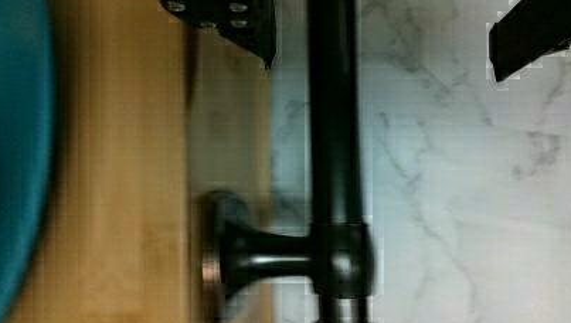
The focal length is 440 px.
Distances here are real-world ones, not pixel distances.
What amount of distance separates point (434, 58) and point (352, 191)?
0.125m

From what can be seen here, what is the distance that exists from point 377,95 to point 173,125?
152 mm

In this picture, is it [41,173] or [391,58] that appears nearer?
[41,173]

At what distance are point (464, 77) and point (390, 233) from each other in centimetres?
10.0

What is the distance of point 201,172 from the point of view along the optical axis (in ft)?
0.535

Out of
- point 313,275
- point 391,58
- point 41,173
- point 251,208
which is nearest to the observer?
point 41,173

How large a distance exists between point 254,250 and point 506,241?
15.3cm

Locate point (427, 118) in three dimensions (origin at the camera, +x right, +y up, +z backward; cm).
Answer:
(8.2, 2.5, -25.3)

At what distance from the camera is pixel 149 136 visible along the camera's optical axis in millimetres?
140

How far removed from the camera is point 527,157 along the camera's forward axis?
0.791 ft

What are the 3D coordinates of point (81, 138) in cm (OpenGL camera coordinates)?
(-6.7, 0.8, -14.4)

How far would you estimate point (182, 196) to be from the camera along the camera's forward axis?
0.138 metres

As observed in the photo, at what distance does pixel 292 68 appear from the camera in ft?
0.879

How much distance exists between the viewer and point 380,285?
0.253 meters

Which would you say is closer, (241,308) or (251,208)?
(241,308)

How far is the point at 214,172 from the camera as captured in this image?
0.578 feet

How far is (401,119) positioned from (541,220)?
93 mm

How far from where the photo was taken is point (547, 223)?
9.35 inches

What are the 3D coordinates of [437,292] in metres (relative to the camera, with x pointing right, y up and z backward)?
(0.085, -0.074, -0.247)

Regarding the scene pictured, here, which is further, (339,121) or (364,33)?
(364,33)

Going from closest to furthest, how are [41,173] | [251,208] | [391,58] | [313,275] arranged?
[41,173], [313,275], [251,208], [391,58]

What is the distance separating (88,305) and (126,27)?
0.090m

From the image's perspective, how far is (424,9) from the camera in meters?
0.256
